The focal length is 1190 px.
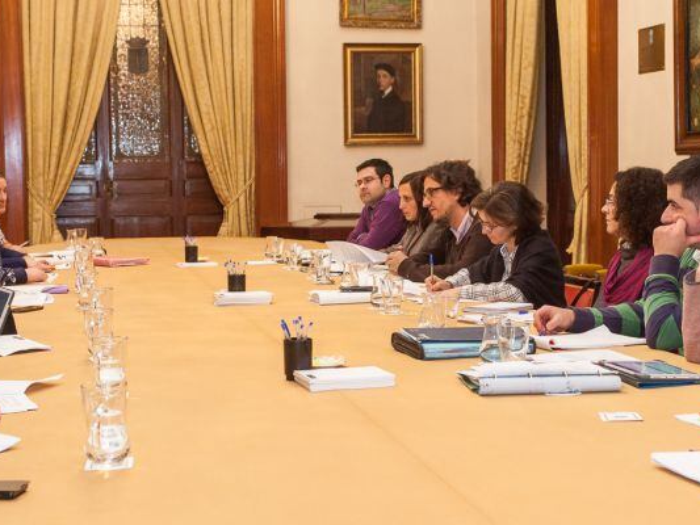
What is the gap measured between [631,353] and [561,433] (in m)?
1.15

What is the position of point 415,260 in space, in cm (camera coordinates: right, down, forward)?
(38, -1, 690)

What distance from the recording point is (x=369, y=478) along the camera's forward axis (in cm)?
213

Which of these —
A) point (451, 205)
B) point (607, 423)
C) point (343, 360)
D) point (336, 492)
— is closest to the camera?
point (336, 492)

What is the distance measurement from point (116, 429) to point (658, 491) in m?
1.01

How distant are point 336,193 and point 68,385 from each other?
825 centimetres

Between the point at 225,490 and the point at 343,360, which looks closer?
the point at 225,490

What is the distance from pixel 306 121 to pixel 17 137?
104 inches

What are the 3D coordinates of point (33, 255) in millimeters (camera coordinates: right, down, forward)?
(-2196, -50, 8250)

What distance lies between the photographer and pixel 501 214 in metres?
5.10

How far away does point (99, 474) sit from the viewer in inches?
86.2

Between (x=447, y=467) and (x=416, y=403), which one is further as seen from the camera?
(x=416, y=403)

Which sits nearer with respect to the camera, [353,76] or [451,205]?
[451,205]

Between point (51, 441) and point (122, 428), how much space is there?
0.27m

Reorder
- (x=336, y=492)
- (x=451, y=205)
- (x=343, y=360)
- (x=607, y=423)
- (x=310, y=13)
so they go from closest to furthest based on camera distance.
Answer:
(x=336, y=492), (x=607, y=423), (x=343, y=360), (x=451, y=205), (x=310, y=13)

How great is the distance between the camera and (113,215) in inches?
442

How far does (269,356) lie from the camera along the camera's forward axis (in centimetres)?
355

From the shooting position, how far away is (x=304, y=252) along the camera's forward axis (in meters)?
6.98

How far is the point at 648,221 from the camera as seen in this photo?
4.76m

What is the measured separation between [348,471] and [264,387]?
875 millimetres

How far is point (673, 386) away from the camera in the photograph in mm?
2957

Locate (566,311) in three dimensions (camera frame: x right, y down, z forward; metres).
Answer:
(0.71, 0.16, 3.88)

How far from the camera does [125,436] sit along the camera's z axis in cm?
226
